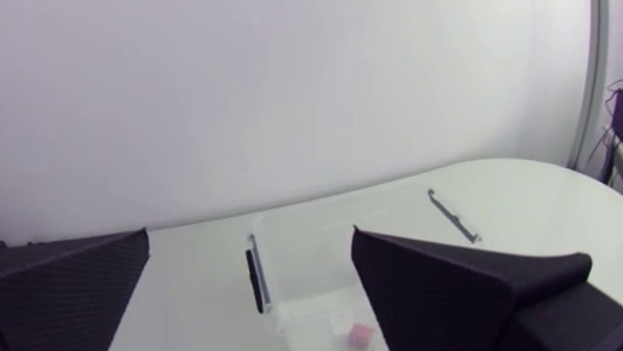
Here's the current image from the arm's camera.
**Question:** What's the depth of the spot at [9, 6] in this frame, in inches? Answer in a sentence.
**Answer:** The spot at [9, 6] sits about 12.9 inches away.

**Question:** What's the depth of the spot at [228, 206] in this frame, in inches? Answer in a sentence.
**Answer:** The spot at [228, 206] sits about 27.7 inches away.

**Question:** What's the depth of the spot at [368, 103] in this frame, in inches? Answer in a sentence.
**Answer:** The spot at [368, 103] sits about 27.0 inches away.

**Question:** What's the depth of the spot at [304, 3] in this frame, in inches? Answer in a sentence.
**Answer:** The spot at [304, 3] sits about 21.0 inches away.

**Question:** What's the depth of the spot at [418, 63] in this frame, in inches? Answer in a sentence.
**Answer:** The spot at [418, 63] sits about 26.7 inches away.

